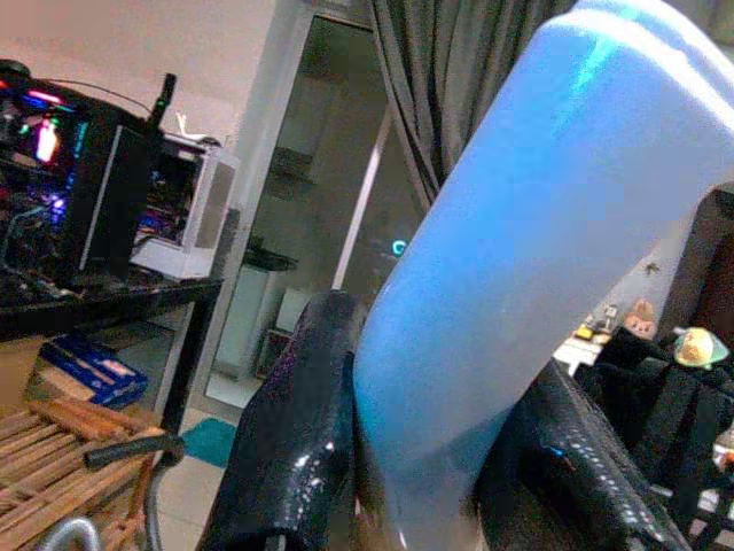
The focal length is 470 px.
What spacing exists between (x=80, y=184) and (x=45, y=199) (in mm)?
136

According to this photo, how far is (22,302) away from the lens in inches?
32.55

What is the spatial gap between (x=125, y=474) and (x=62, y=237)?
0.479 metres

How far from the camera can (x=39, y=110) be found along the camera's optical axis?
40.08 inches

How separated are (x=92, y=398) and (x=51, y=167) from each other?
52.5cm

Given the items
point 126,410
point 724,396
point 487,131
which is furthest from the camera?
point 126,410

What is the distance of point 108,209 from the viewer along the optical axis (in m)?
0.972

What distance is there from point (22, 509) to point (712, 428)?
1.097 meters

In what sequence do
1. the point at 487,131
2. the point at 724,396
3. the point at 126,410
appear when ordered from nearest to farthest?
the point at 487,131
the point at 724,396
the point at 126,410

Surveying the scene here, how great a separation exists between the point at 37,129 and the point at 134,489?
0.810m

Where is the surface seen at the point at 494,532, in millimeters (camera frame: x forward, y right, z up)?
(65, 18, -37)

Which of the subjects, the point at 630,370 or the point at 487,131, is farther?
the point at 630,370

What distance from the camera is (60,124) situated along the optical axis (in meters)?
1.021

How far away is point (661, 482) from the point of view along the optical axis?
79.5 centimetres

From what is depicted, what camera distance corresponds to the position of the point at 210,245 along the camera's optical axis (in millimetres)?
1474

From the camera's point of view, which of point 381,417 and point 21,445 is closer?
point 381,417

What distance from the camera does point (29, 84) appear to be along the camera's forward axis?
99.1 cm

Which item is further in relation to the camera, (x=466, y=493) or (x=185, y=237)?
(x=185, y=237)

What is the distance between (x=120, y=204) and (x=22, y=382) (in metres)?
0.409

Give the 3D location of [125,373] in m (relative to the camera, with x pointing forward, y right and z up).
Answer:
(1.146, -0.605, -0.259)

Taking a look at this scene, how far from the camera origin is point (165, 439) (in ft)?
3.031

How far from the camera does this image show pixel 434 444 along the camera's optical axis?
6.2 cm

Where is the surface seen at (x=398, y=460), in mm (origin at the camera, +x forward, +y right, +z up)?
(63, 4, -26)
